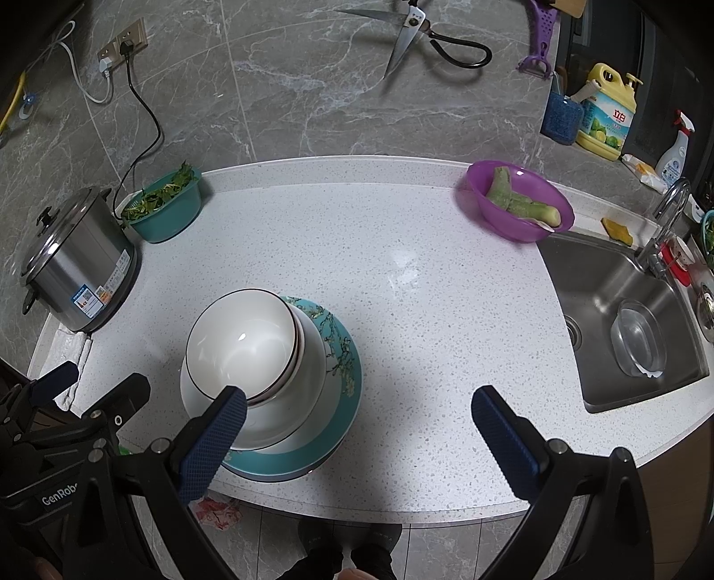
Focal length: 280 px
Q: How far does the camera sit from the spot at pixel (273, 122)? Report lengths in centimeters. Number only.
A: 42.5
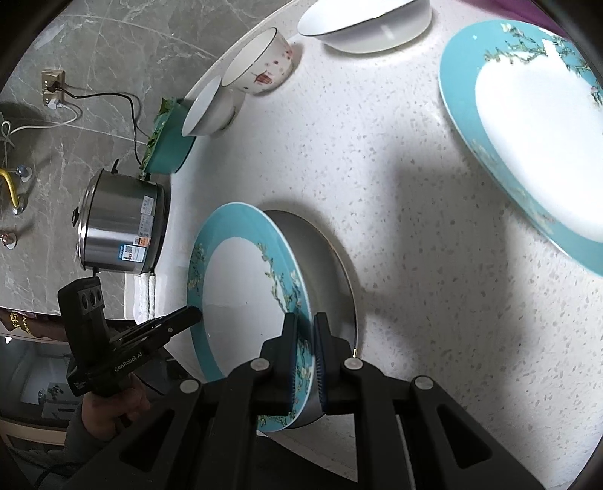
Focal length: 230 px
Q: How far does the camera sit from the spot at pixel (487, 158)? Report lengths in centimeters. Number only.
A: 8.0
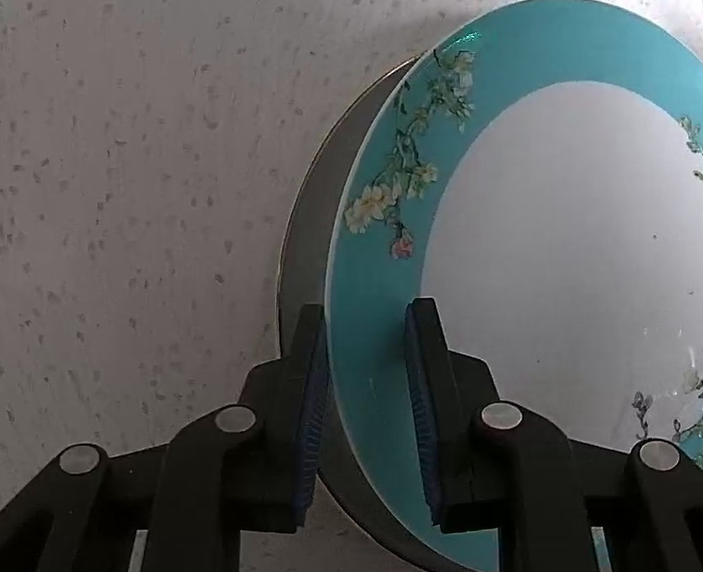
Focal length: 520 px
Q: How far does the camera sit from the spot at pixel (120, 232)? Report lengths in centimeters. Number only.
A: 14.0
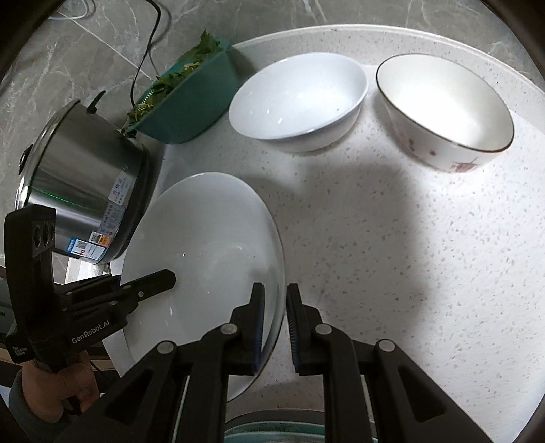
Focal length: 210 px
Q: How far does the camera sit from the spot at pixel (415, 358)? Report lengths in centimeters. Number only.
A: 10.3
